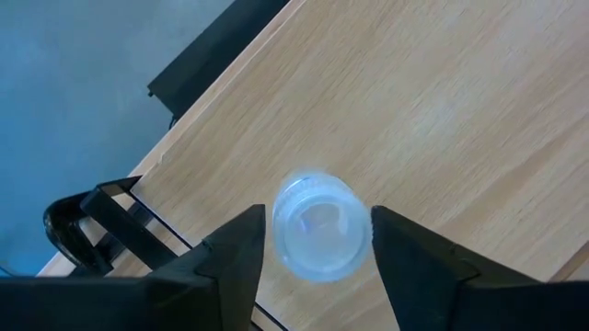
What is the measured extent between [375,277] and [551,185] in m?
0.103

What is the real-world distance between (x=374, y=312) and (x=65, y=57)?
1358 mm

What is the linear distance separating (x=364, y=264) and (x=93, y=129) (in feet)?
4.048

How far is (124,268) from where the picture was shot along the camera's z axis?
0.276 meters

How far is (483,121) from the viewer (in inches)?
5.87

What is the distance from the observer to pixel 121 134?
3.577 feet

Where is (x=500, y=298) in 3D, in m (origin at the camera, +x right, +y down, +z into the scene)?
(0.035, 0.022, 0.050)

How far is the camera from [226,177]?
0.486 feet

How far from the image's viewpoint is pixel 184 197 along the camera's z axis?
0.485ft

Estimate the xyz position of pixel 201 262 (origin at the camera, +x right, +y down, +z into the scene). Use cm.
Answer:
(-2.0, 2.0, 6.4)

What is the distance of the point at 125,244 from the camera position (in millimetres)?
118

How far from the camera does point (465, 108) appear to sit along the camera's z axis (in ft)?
0.489

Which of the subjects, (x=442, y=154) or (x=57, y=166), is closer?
(x=442, y=154)

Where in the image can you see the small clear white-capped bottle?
(317, 225)

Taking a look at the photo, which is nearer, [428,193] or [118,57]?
[428,193]

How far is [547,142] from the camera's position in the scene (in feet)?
0.497

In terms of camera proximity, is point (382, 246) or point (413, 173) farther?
point (413, 173)

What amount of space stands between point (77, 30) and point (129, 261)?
117.1 centimetres
